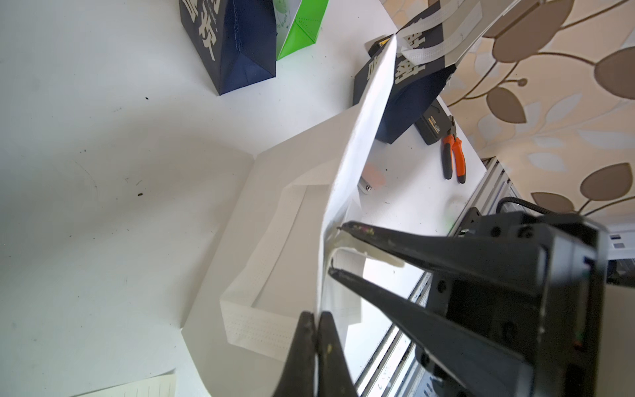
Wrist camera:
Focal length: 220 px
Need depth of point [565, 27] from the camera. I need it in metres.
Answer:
0.437 m.
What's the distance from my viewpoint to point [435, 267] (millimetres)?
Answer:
That's 121 mm.
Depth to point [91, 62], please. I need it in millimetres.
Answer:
Roughly 274 mm.
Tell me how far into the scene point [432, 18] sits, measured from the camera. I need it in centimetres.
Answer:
Somewhere near 32.1 cm.
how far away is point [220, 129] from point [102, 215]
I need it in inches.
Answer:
Roughly 6.5 in.
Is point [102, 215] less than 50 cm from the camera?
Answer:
Yes
